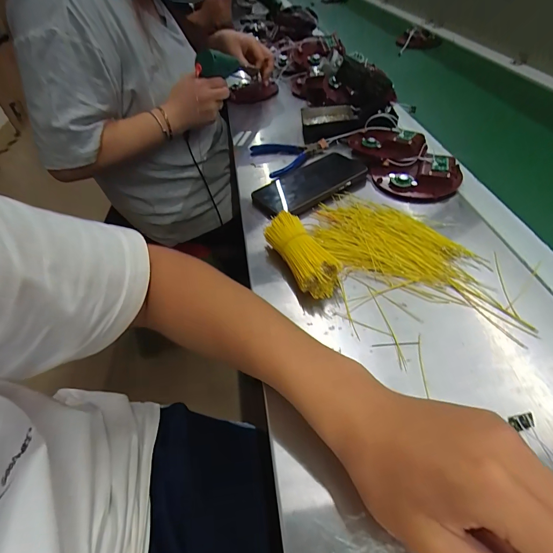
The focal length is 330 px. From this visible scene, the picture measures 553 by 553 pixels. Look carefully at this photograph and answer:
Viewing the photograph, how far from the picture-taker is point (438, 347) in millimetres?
302

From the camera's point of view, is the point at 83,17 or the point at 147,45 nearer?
the point at 83,17

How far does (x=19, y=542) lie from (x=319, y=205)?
423 millimetres

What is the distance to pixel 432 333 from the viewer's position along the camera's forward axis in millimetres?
311

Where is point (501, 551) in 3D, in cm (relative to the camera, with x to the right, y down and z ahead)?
(10.8, 13.2, 16.0)

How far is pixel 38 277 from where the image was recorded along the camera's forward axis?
0.210m

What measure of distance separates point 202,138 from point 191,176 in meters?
0.099

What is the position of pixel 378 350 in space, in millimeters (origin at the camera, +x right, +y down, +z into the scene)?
(94, 68, 306)

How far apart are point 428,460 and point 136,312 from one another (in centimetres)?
23.1

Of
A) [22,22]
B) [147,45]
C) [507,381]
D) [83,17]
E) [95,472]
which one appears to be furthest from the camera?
[147,45]

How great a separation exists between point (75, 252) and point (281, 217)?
21.5 centimetres

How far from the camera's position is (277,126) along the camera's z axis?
2.719ft

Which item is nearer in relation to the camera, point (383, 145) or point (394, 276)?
point (394, 276)

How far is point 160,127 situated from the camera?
633mm

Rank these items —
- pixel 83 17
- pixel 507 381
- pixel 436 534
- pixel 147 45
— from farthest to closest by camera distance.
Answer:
pixel 147 45
pixel 83 17
pixel 507 381
pixel 436 534

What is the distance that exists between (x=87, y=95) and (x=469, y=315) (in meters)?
0.630

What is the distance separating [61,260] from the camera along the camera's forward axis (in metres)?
0.226

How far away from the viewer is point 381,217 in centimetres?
41.0

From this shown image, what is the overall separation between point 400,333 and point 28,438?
1.001ft

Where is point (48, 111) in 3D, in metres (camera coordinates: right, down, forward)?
(-0.350, -0.253, 0.510)

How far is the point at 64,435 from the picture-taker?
303 mm

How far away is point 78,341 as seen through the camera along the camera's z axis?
0.249 meters

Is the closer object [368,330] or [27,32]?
[368,330]
